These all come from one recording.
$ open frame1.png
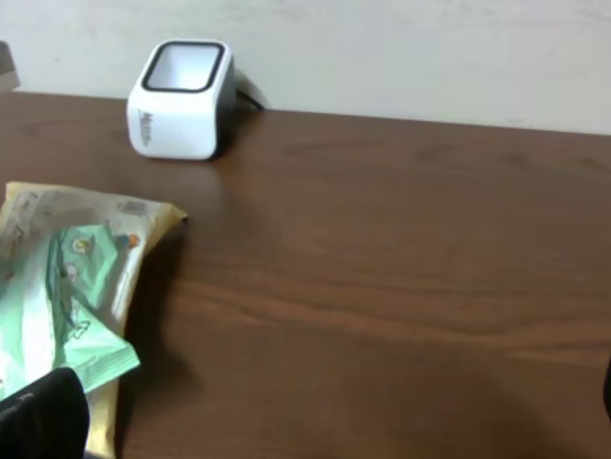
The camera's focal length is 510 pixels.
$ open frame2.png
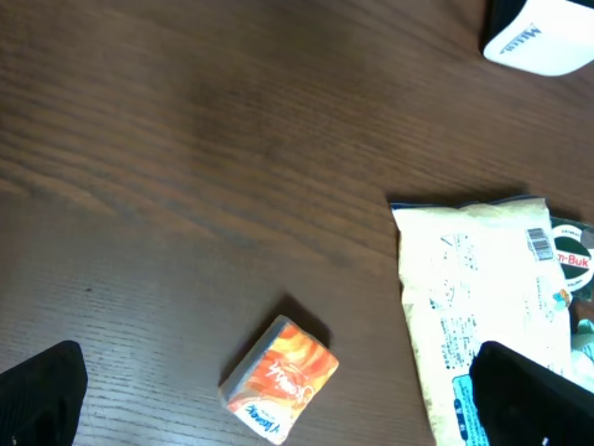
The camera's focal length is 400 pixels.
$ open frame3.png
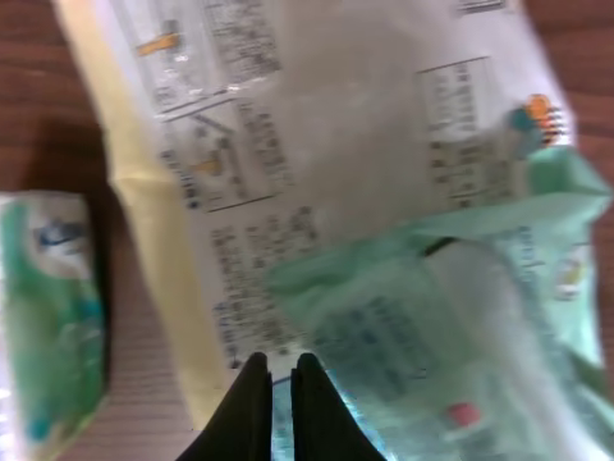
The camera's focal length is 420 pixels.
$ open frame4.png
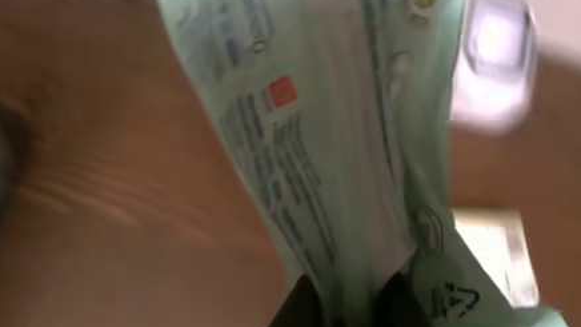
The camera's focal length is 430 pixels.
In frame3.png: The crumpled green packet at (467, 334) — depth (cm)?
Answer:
Looks like 9.5 centimeters.
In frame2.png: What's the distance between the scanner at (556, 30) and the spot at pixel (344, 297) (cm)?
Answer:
I'd say 25.5 centimeters.
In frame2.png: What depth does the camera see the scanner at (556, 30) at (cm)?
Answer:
I'd estimate 30.6 centimeters.
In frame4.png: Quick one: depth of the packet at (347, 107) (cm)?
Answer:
About 9.4 centimeters.
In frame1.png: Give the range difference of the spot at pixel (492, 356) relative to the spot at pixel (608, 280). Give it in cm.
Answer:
Looks like -4.7 centimeters.
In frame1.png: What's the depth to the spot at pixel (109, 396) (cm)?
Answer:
Around 26.1 centimeters.
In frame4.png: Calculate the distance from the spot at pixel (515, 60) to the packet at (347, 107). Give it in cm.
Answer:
Looks like 42.4 centimeters.
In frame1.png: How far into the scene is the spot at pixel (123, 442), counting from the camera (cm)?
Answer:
I'd estimate 26.1 centimeters.
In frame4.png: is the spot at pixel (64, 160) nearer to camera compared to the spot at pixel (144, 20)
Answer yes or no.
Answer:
Yes.
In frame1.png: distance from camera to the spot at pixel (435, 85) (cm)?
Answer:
Around 54.3 centimeters.
